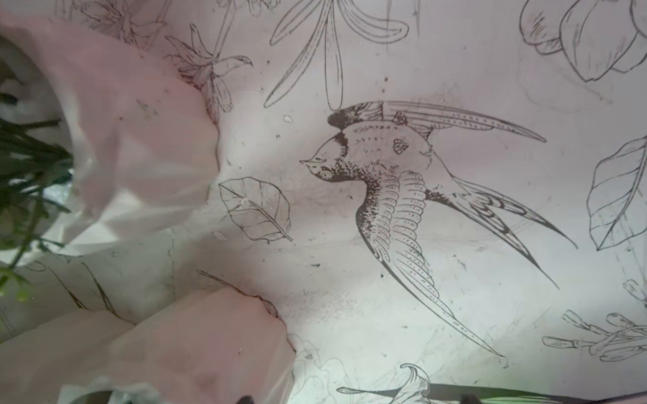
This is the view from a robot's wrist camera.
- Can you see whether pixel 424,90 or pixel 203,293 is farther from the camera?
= pixel 203,293
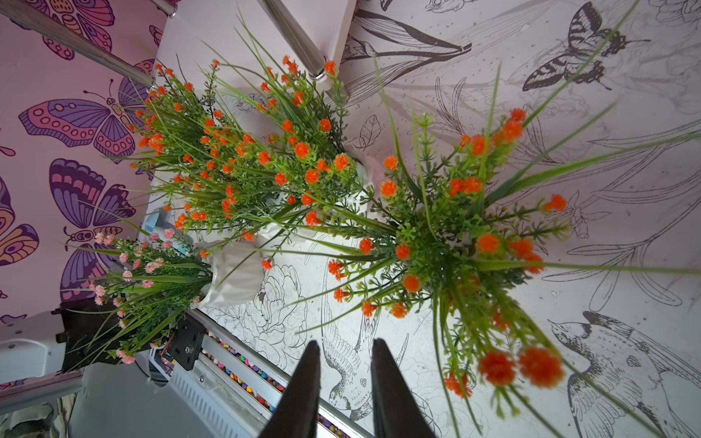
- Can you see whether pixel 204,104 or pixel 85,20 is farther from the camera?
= pixel 85,20
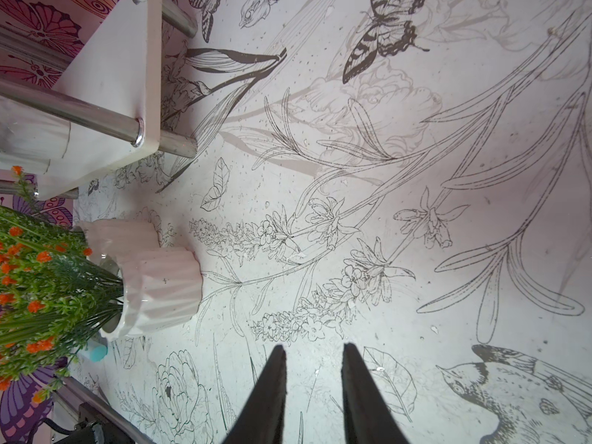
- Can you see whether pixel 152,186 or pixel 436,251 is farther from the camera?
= pixel 152,186
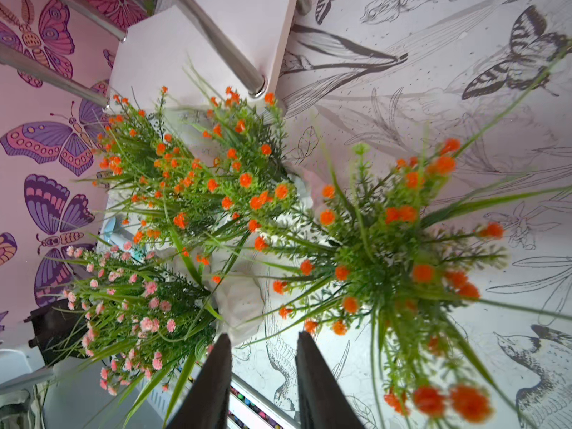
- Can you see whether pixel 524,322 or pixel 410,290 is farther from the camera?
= pixel 524,322
